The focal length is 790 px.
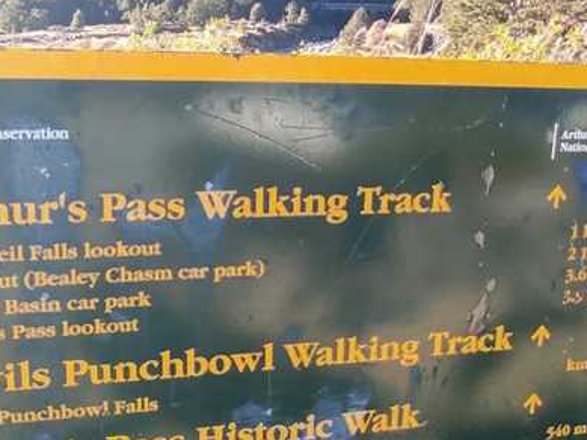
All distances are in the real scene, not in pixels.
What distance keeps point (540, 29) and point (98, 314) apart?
640 cm

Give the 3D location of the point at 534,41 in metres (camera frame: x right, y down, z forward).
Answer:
(1.64, -1.20, 5.70)

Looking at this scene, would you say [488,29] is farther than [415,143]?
Yes

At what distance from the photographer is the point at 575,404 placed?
1886mm

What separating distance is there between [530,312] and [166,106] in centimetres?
93

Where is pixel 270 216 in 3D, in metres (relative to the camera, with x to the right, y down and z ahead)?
(-0.05, -0.01, 1.56)

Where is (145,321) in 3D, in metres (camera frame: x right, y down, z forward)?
(-0.28, 0.20, 1.50)

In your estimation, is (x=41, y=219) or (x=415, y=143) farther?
(x=415, y=143)

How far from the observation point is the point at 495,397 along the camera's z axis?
71.1 inches

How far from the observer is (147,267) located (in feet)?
4.88

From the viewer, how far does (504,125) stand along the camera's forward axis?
1.72 metres

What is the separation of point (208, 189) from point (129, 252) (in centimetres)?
19

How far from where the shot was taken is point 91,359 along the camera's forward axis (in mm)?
1466

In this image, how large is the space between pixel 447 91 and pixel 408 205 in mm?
240

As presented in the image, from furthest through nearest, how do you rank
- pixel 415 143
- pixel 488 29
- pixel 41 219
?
pixel 488 29 → pixel 415 143 → pixel 41 219

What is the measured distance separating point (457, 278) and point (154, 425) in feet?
2.35

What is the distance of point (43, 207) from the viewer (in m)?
1.39

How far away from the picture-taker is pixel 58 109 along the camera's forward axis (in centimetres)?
139

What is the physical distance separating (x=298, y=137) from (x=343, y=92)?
0.12 metres

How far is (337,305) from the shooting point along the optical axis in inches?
64.4

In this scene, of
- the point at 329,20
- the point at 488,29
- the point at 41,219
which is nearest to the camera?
the point at 41,219

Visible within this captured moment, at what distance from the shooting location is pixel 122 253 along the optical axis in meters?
1.46
